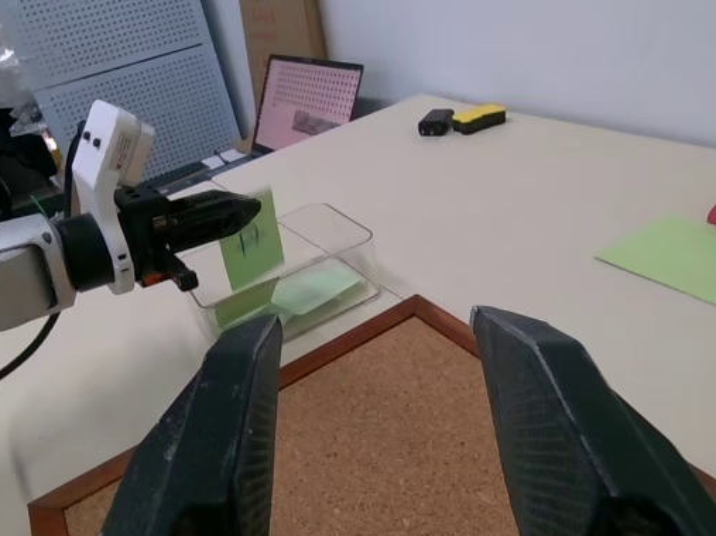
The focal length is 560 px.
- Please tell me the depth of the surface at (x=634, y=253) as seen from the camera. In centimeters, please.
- 44 cm
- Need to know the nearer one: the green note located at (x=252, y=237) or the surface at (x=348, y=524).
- The surface at (x=348, y=524)
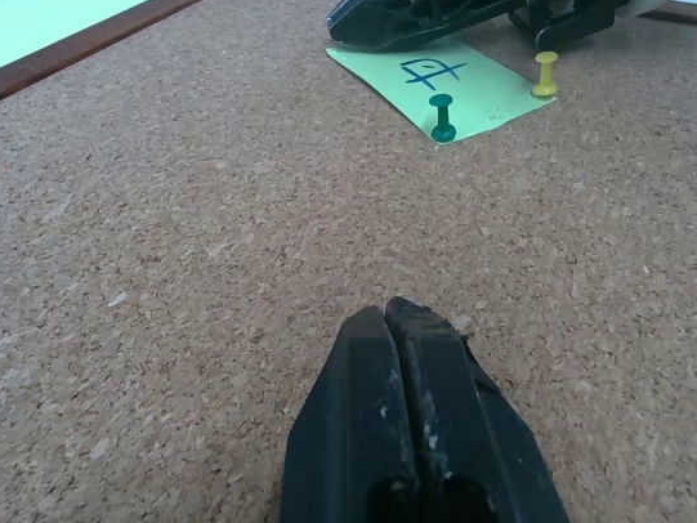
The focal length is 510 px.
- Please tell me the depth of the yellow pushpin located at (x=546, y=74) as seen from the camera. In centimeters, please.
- 17 cm
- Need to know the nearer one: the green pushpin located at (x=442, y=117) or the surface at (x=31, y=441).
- The surface at (x=31, y=441)
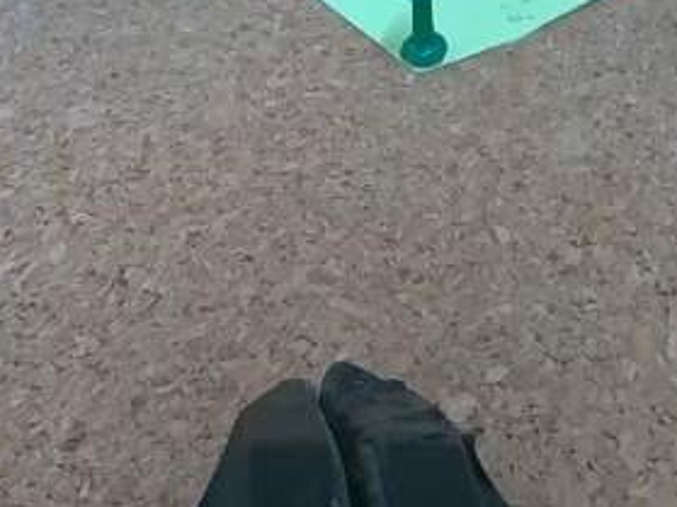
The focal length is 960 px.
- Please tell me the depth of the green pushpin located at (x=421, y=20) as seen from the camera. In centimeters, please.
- 16 cm
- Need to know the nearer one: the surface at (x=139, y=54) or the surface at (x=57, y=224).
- The surface at (x=57, y=224)
